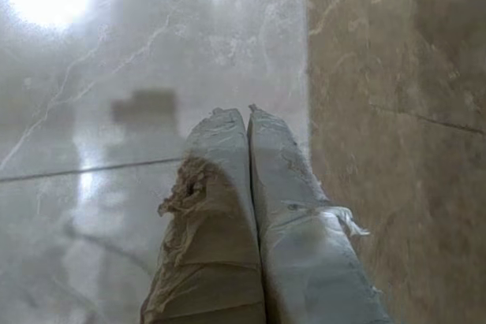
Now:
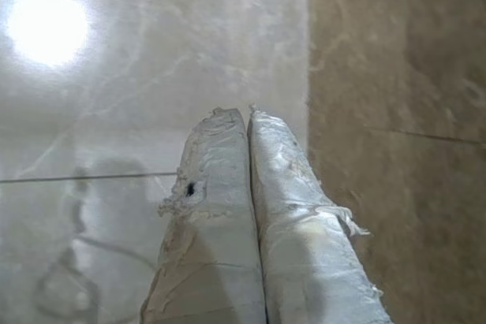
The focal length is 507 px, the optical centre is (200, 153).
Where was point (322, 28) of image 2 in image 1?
out of view
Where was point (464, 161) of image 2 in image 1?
out of view
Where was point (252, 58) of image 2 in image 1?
[240, 25]
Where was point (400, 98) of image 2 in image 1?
[410, 74]
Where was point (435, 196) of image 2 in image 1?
[452, 195]
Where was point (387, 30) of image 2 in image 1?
out of view
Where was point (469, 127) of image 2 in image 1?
out of view
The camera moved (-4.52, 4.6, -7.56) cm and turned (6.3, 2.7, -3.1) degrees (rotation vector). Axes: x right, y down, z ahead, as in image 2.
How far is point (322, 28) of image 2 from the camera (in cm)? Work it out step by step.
In image 1: out of view, so can't triangulate
Depth by eye ~ 67.5 cm
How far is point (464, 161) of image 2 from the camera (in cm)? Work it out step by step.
In image 1: out of view, so can't triangulate
Depth by eye ~ 43.6 cm
